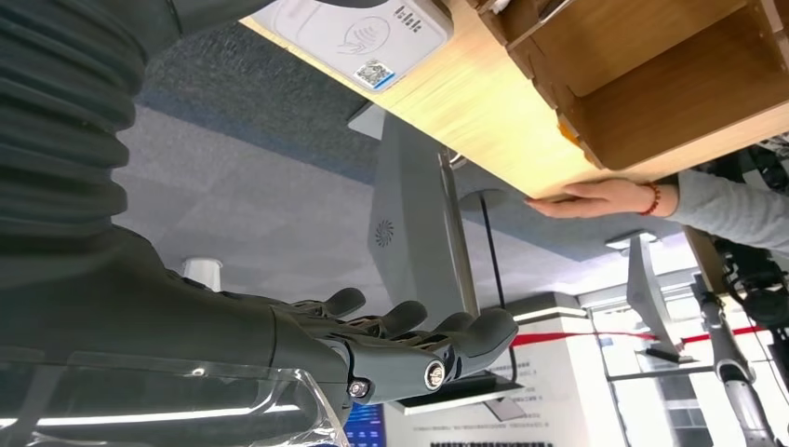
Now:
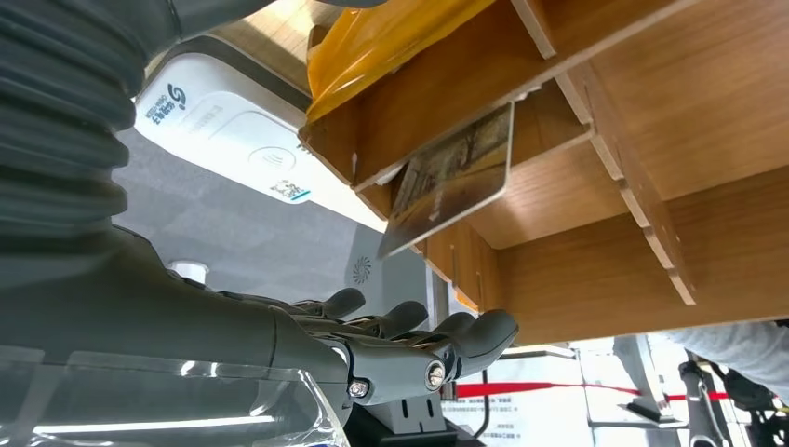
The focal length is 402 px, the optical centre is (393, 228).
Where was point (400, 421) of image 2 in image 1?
hidden
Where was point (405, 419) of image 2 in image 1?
hidden
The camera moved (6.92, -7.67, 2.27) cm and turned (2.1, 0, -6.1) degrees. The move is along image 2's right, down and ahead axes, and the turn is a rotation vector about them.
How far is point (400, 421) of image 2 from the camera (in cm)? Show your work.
Same point in image 1: hidden, so can't triangulate
Depth ≈ 106.6 cm
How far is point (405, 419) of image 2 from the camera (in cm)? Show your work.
Same point in image 1: hidden, so can't triangulate
Depth ≈ 107.7 cm
